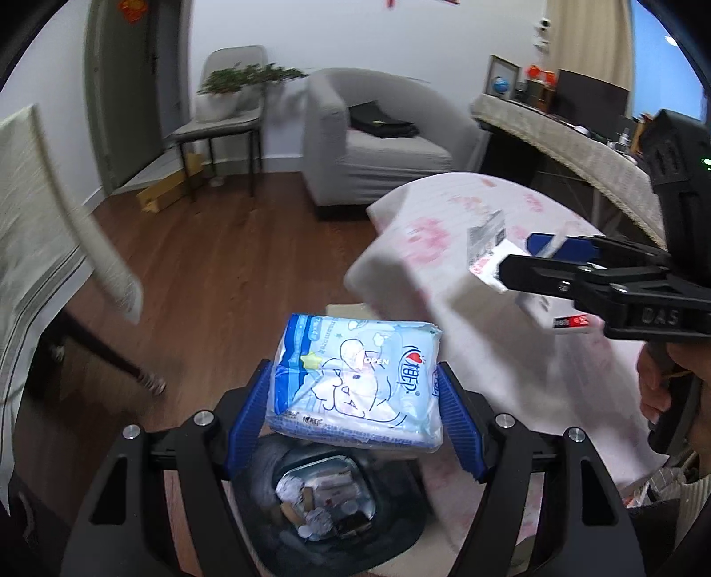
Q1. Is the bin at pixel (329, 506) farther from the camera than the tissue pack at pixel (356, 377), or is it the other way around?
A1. The bin sits farther back.

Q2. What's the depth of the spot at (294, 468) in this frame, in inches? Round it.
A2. The depth is 19 inches.

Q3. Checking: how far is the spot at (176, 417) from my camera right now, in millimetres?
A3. 535 millimetres, roughly.

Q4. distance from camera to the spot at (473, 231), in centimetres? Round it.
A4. Around 15 centimetres.

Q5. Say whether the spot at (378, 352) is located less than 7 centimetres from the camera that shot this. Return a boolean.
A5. false

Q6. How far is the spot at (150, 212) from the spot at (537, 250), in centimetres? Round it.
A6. approx 165 centimetres

